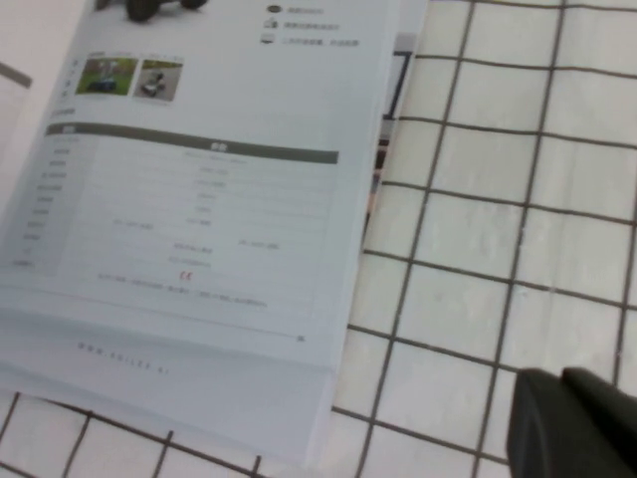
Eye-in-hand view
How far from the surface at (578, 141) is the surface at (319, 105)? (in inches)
Best guess: 5.6 in.

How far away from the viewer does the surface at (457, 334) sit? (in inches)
11.6 in from the camera.

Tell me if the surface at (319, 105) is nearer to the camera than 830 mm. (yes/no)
Yes.

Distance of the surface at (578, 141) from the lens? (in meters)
Depth: 0.317 m.

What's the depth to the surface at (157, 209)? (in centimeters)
About 34.1 cm from the camera.

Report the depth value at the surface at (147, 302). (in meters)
Its depth is about 0.329 m.

